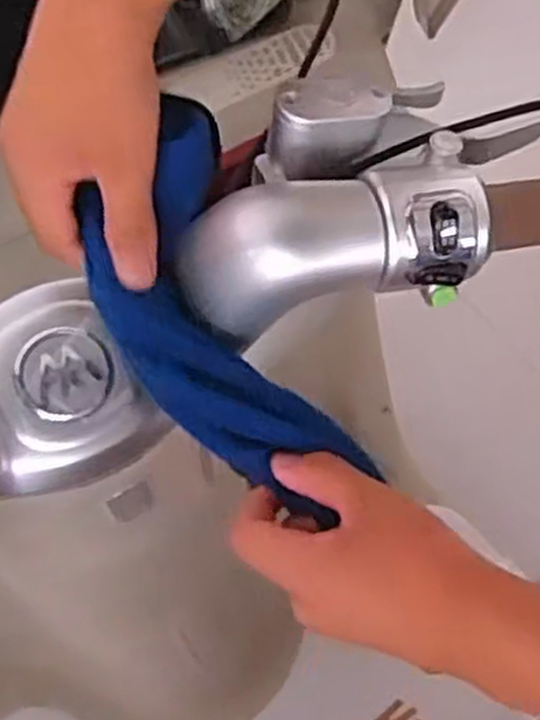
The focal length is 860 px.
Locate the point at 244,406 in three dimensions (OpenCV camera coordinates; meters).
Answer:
(-0.012, 0.022, 0.413)

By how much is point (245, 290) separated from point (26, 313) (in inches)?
5.35

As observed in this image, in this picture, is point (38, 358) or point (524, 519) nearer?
point (38, 358)

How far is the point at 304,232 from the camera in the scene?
39.2cm

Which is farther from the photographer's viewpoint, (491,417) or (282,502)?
(491,417)

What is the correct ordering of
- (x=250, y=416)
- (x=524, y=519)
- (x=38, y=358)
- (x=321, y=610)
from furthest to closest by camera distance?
(x=524, y=519), (x=38, y=358), (x=250, y=416), (x=321, y=610)

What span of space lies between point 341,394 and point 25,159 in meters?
0.791

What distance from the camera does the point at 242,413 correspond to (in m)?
0.414

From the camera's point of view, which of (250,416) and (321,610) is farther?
(250,416)

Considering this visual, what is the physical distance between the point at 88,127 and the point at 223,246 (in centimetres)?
8.0

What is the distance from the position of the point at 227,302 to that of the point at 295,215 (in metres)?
0.055

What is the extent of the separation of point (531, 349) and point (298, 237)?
36.29 inches

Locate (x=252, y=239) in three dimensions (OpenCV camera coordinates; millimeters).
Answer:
(-8, -55, 398)

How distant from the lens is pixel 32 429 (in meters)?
0.458

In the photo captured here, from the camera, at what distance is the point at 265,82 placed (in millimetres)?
639

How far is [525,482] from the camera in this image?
117.0cm

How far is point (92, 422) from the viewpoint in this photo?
0.458m

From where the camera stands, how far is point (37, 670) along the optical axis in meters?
1.016

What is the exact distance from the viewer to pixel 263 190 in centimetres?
39.4

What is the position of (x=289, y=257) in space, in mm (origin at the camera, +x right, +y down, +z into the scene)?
(9, -46, 386)

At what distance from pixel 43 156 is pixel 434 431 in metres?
0.863

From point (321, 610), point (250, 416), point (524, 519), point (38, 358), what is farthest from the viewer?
point (524, 519)

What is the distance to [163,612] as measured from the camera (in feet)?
2.822
